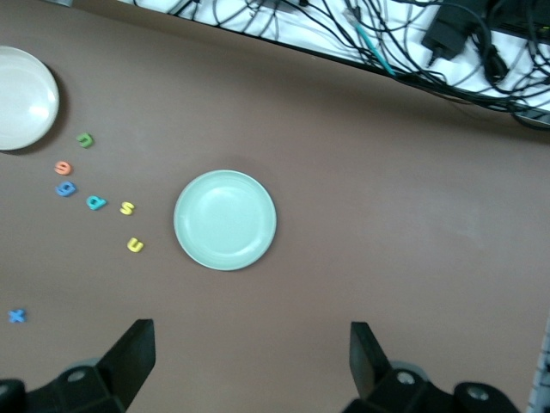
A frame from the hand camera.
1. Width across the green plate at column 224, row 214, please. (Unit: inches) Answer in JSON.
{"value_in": 7.9}
